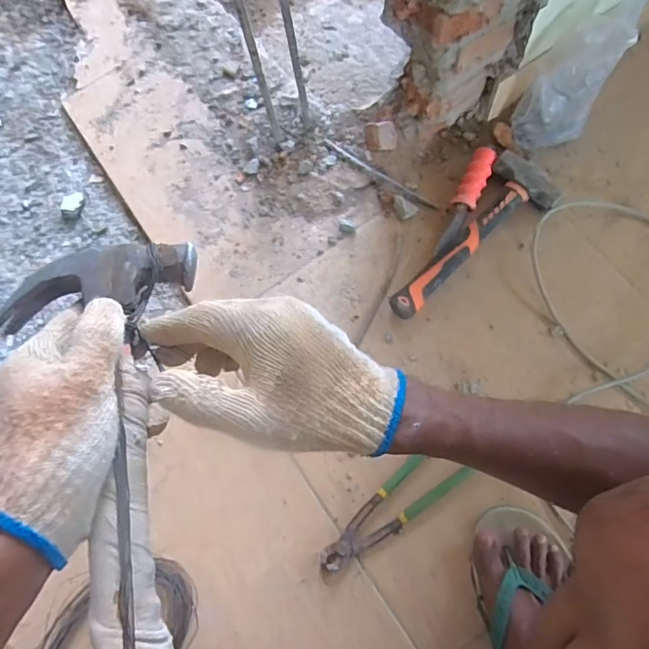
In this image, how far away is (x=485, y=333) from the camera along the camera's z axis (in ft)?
2.159

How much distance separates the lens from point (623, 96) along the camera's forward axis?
712 millimetres

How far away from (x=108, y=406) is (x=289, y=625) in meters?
0.431

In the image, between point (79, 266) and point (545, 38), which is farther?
point (545, 38)

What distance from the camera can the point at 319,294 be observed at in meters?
0.689

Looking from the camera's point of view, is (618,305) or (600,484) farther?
(618,305)

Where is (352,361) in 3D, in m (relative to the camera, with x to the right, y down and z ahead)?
(0.017, 0.023, 0.316)

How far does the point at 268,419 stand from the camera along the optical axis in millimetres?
285

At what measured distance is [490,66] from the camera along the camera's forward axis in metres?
0.643

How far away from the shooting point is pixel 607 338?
0.628 m

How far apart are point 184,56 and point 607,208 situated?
0.675 metres

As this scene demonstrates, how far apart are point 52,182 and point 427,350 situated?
628 mm

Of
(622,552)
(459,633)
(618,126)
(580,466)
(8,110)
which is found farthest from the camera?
(8,110)

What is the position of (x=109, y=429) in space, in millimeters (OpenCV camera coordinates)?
(-119, 58, 282)

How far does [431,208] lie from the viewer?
2.309ft

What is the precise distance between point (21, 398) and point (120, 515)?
8.4 centimetres

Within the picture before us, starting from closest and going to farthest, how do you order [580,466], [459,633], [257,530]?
[580,466], [459,633], [257,530]

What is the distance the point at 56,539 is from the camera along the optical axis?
0.851ft

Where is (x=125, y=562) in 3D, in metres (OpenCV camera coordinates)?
(-0.109, 0.130, 0.278)

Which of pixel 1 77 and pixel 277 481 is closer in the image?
pixel 277 481

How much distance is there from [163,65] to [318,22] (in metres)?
0.267

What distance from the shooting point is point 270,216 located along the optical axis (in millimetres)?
738

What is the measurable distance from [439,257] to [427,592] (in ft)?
1.363
